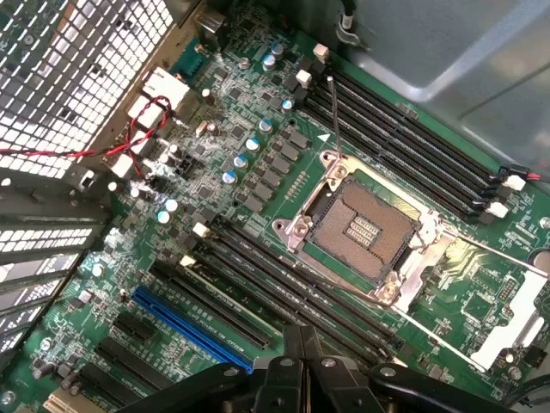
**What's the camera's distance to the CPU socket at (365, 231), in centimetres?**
22.5 cm.

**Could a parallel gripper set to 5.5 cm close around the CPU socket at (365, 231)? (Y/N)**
N.

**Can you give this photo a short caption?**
Green motherboard inside a computer case

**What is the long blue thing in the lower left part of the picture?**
It is a blue expansion card slot.

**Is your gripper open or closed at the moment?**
It looks closed

